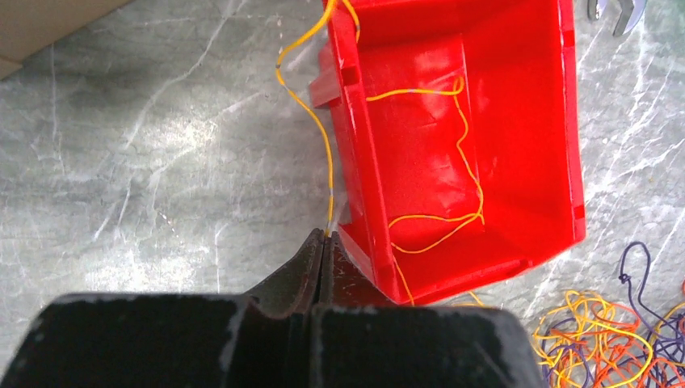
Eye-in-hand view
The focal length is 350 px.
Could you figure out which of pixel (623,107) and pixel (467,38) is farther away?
pixel (623,107)
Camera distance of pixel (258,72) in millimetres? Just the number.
207
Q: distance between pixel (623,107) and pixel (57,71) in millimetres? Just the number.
395
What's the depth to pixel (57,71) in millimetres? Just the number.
181
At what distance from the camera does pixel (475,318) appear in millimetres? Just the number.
33
